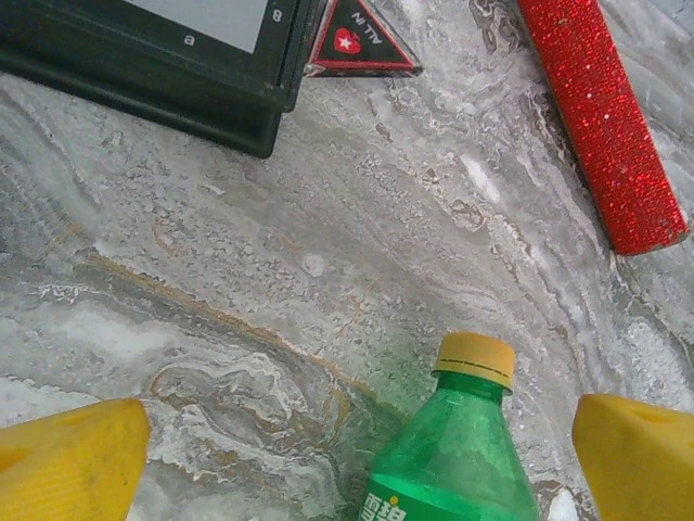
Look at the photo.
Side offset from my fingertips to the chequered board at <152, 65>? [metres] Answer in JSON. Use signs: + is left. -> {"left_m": 0.071}
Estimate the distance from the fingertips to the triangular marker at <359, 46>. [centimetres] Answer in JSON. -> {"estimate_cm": 19.2}
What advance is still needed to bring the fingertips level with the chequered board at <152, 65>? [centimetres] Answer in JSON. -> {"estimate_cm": 9.0}
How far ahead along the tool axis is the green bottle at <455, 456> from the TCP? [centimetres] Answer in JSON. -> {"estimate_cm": 3.3}
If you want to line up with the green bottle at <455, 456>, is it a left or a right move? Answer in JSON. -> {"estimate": "right"}
